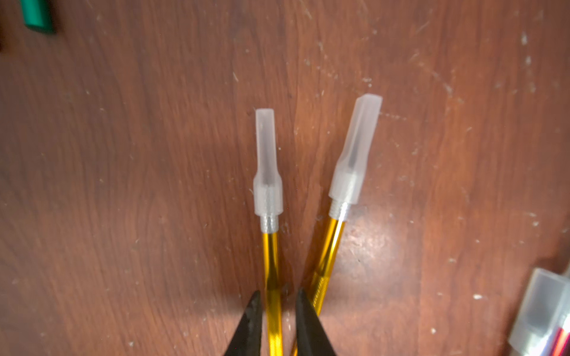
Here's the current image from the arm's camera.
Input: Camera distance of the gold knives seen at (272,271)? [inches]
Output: ~3.8 inches.
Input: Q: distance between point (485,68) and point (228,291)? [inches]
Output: ~6.0 inches.
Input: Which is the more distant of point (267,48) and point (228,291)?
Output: Point (228,291).
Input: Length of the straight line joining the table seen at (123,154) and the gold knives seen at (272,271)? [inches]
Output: ~3.4 inches.
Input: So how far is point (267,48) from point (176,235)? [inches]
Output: ~3.6 inches.
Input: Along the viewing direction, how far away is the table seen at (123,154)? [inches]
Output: ~3.7 inches.
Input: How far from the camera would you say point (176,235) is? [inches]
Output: ~4.0 inches.
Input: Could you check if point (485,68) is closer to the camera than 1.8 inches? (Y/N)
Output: N.
